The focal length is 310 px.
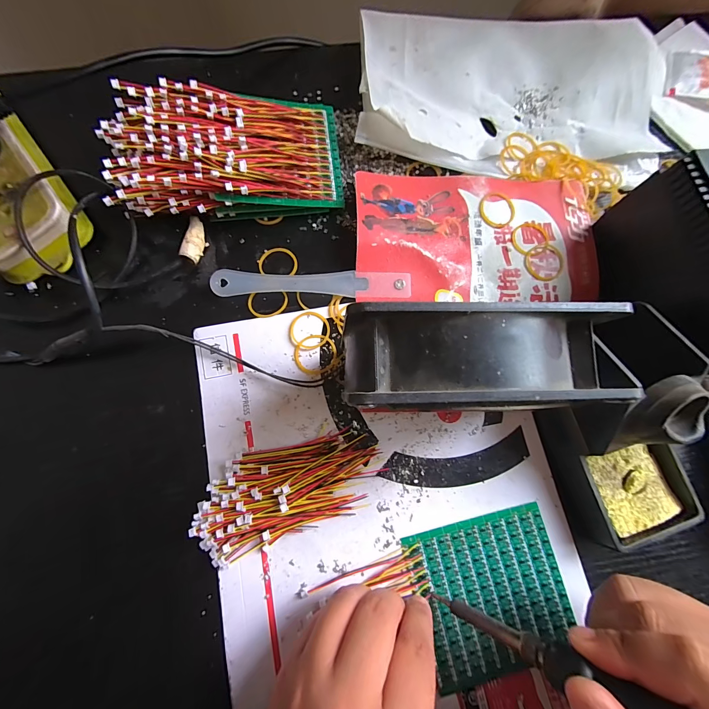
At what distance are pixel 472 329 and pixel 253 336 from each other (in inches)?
6.69

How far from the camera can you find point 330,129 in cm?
26.8

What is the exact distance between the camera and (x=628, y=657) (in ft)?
0.435

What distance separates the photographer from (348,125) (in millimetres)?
284

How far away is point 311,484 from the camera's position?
0.213 meters

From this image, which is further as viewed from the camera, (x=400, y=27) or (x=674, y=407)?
(x=400, y=27)

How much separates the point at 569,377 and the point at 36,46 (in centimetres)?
97.0

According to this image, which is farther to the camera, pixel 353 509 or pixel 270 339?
pixel 270 339

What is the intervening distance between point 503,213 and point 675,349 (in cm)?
15.4

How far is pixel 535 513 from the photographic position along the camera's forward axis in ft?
0.723

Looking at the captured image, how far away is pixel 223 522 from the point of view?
205 millimetres

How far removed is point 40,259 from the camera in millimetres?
219

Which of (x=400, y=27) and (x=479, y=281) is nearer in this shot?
(x=479, y=281)

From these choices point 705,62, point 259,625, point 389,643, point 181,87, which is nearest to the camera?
point 389,643

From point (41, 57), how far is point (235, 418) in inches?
33.06

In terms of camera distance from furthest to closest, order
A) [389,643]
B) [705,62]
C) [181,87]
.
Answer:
[705,62]
[181,87]
[389,643]

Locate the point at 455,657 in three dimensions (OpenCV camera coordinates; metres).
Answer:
(0.065, 0.197, 0.203)

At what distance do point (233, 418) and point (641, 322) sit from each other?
0.934 feet

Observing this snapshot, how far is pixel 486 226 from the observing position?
26.1 centimetres

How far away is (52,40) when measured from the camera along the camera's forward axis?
1.858ft

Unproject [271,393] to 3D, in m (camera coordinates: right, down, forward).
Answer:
(-0.062, 0.029, 0.234)

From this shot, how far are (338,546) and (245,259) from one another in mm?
227

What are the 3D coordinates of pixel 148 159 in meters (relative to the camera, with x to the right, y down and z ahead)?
(-0.144, -0.136, 0.218)
